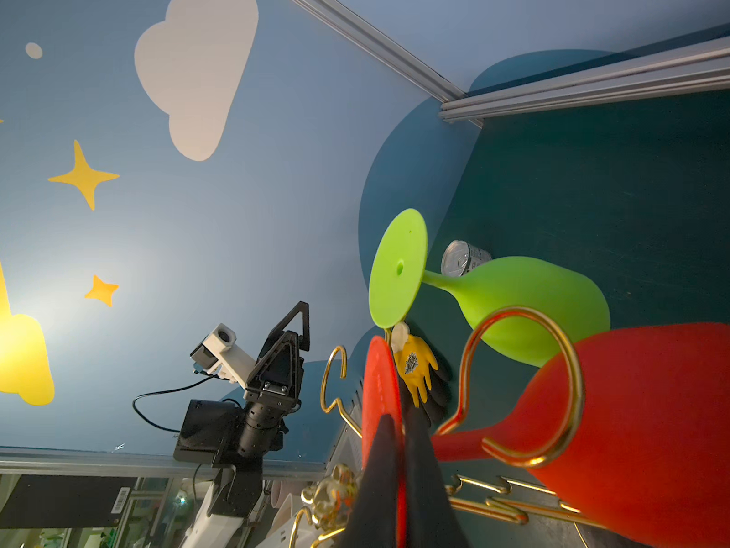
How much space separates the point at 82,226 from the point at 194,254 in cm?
18.4

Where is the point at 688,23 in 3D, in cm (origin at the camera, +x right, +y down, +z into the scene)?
(32.5, -23.5, 26.2)

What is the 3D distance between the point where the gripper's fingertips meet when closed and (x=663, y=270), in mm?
376

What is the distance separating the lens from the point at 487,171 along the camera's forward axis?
0.609 metres

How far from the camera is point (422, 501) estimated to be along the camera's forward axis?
0.065 metres

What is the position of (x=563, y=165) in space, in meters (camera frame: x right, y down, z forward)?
(0.310, -0.157, 0.442)

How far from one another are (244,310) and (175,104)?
414mm

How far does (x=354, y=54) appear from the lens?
61.6 cm

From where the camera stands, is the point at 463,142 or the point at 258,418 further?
the point at 463,142

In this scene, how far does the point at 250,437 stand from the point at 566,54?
0.663 m

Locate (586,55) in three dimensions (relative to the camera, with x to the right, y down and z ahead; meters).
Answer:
(0.296, -0.273, 0.366)

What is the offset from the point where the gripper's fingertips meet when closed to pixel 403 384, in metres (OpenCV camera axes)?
(0.077, 0.173, 0.566)

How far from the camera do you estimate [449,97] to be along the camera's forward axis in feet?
2.188

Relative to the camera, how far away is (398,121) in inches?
26.84

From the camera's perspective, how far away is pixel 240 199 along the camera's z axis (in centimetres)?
66.9

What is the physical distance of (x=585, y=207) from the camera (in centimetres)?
39.5

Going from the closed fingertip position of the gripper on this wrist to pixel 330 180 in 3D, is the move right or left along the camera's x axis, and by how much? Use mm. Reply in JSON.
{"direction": "left", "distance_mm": 84}

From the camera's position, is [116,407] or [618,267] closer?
[618,267]

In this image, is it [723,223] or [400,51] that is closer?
[723,223]

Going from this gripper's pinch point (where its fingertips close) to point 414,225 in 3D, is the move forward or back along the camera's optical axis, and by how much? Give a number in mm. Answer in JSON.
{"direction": "forward", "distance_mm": 97}

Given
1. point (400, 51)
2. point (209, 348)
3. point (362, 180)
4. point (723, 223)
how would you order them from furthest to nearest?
point (362, 180), point (400, 51), point (209, 348), point (723, 223)

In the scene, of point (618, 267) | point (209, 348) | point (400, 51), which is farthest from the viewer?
point (400, 51)

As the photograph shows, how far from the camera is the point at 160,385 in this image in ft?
2.533

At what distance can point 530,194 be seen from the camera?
49.1 centimetres

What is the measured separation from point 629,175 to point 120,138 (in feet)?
2.681

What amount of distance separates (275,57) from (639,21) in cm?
57.6

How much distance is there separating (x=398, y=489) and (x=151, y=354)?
830mm
